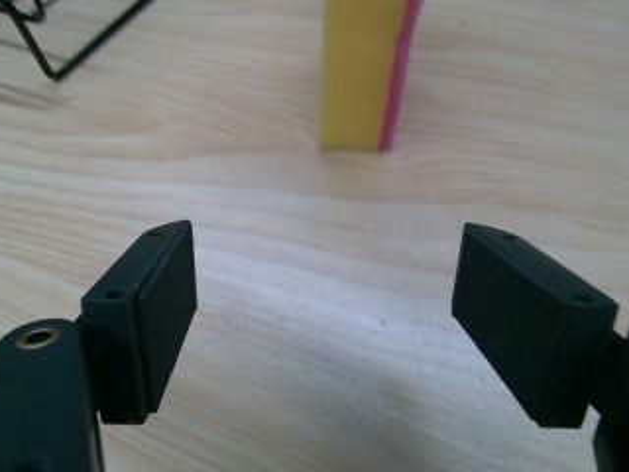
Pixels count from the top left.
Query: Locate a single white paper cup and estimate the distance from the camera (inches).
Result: Single white paper cup not found
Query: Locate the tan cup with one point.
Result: Tan cup not visible
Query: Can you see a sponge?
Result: Yes
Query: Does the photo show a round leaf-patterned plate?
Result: No
